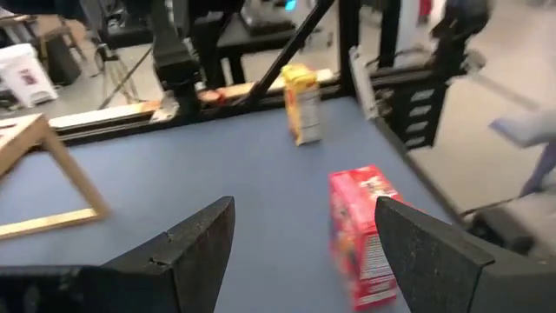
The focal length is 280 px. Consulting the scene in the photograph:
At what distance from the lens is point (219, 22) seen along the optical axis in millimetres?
934

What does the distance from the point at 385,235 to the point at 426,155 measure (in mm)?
1750

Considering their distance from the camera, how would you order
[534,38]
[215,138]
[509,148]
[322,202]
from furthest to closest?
[534,38] > [509,148] > [215,138] > [322,202]

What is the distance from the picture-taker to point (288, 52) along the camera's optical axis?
0.568m

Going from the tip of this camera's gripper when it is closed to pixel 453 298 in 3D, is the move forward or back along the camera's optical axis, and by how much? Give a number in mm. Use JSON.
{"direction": "back", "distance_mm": 44}

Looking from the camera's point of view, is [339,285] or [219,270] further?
[339,285]

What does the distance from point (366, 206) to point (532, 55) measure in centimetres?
336.1

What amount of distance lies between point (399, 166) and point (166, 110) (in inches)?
19.74

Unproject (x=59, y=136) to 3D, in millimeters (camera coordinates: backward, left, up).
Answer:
(-629, 499, 52)

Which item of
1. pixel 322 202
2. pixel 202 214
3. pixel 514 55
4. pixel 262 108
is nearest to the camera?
pixel 202 214

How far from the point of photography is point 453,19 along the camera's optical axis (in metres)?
0.569

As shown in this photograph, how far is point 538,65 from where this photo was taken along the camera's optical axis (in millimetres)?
2370

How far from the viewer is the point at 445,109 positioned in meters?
1.999

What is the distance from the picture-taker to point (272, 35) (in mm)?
911

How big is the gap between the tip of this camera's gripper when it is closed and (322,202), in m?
0.289

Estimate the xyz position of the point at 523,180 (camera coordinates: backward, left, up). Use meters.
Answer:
(-1.405, -1.226, -0.107)

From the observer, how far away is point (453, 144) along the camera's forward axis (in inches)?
66.60

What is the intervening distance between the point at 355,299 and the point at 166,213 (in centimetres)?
28.7

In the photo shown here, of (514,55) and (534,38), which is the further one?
(534,38)

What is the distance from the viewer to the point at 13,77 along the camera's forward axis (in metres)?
2.953

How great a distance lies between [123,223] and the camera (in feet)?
1.323

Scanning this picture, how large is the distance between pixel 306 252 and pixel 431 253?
0.274 meters

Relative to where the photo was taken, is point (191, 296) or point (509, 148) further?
point (509, 148)

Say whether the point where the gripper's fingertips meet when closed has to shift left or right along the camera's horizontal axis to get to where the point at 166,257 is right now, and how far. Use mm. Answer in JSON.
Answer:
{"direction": "left", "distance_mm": 35}

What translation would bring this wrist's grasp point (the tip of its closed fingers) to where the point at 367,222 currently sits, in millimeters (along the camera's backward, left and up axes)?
(-96, -53, -27)

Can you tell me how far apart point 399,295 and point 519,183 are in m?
1.553

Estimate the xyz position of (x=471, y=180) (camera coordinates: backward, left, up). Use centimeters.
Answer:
(-144.6, -98.9, -11.0)
